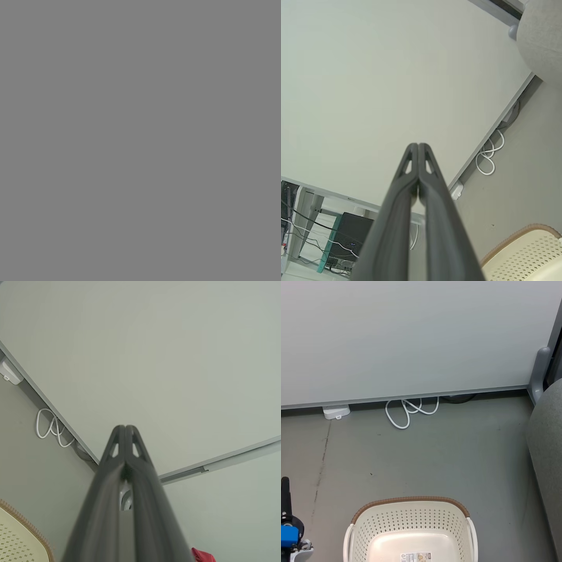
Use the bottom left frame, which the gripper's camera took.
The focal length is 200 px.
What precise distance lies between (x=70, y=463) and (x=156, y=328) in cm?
64.8

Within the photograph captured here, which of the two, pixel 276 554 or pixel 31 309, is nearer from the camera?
pixel 31 309

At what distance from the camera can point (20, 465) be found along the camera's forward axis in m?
0.629

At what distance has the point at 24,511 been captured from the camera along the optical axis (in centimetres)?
58.3

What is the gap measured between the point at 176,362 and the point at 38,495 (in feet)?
2.138

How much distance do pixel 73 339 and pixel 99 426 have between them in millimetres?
353

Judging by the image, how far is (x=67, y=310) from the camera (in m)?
0.599

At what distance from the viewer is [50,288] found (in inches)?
22.35

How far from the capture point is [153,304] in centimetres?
59.1

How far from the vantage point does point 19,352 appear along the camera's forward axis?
26.32 inches

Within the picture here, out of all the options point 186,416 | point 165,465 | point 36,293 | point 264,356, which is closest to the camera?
point 36,293

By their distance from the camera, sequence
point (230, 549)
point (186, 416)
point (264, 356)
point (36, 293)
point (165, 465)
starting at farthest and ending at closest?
point (230, 549)
point (165, 465)
point (186, 416)
point (264, 356)
point (36, 293)

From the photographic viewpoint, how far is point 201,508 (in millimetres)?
1097

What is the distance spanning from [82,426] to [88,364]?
272mm

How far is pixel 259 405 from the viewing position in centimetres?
76.4

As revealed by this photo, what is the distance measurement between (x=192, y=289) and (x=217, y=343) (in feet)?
0.593

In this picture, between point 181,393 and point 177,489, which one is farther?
point 177,489

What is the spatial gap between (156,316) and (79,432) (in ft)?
1.789

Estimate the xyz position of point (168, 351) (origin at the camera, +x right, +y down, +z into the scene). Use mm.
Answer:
(94, -236, 663)

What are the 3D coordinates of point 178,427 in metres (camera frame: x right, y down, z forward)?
(0.156, 0.023, 0.822)

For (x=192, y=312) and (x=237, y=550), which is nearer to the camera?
(x=192, y=312)

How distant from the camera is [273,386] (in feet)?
2.370

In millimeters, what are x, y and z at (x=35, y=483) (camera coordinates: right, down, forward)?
(-358, 212, 654)
